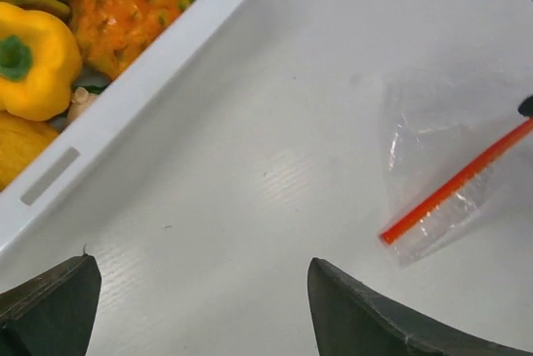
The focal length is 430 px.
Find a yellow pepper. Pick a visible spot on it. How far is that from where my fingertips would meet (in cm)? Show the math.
Where the fingertips would meet: pixel (201, 265), depth ≈ 14.9 cm
Yellow pepper: pixel (20, 66), depth ≈ 27.3 cm
Forward = object depth - fingertip depth = 27.3 - 14.9 = 12.4 cm
Right of the fingertips ≈ -12.1 cm
Down from the fingertips ≈ -11.5 cm
Distance = √(forward² + right² + down²) = √(12.4² + (-12.1)² + (-11.5)²) = 20.8 cm
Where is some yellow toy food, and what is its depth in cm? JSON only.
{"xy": [3, 140], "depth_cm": 29.7}
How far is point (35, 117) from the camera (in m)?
0.290
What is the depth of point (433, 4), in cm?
52.0
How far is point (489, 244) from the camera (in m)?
0.450
